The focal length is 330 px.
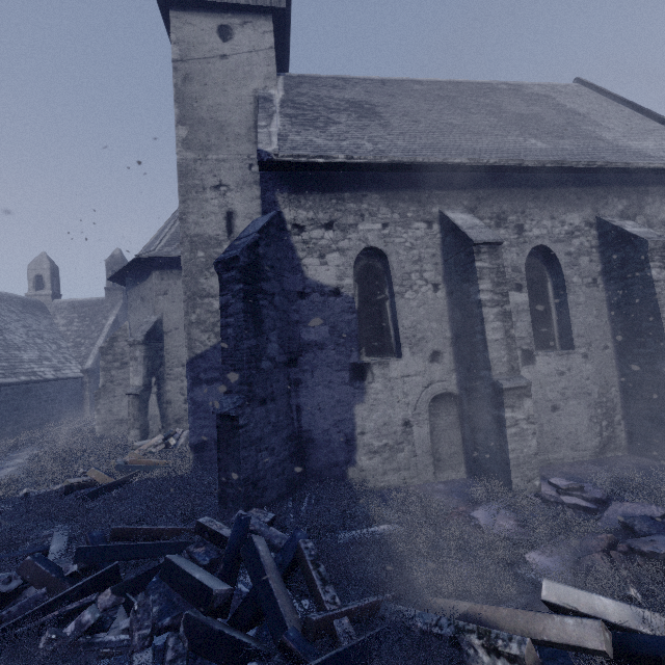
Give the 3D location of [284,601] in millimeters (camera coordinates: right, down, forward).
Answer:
(-515, 2860, 3541)

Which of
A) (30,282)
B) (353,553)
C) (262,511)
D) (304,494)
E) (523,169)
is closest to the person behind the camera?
(353,553)

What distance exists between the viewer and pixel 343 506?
5.74 m

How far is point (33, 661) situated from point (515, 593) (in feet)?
16.2

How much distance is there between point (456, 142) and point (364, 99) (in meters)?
3.91

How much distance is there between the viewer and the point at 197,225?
31.2 feet

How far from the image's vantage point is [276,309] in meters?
6.91

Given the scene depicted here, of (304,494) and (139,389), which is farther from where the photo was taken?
(139,389)

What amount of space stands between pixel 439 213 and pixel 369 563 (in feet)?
23.6

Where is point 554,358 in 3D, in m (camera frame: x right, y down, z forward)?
(5.40, 0.64, 8.09)

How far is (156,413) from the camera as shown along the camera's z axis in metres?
12.4

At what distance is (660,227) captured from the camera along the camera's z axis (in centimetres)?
885

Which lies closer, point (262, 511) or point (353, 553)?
point (353, 553)

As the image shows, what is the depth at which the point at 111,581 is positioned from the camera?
4211 mm

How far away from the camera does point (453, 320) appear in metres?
7.75

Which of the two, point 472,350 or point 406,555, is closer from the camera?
point 406,555

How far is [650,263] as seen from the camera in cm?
745

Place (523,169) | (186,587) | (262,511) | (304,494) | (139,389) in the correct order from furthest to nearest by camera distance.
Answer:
1. (139,389)
2. (523,169)
3. (304,494)
4. (262,511)
5. (186,587)

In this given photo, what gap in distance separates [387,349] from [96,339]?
79.1 feet

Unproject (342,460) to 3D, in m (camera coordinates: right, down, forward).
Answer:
(0.21, 2.77, 7.18)

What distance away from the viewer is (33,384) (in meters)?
17.0

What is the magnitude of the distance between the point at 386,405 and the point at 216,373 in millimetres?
4771

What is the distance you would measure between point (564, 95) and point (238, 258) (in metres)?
14.6
